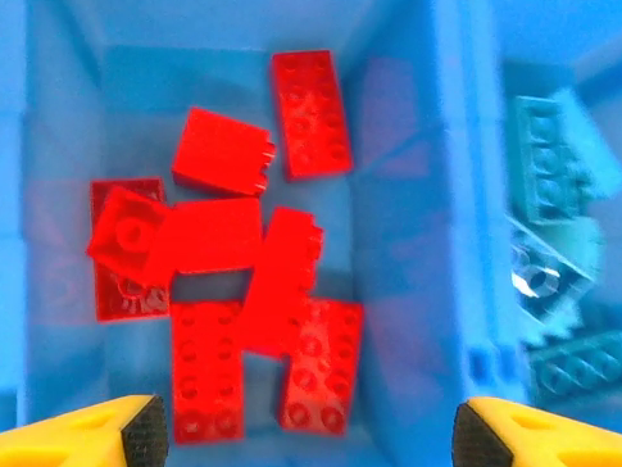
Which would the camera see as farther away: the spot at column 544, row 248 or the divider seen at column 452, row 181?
The spot at column 544, row 248, by depth.
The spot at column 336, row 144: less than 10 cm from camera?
No
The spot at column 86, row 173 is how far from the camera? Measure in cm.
Its depth is about 22 cm.
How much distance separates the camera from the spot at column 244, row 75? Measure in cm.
That's 27 cm.
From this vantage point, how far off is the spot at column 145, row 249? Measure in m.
The spot at column 145, row 249 sits about 0.22 m away.
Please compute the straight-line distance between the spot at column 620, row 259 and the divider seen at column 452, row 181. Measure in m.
~0.18 m
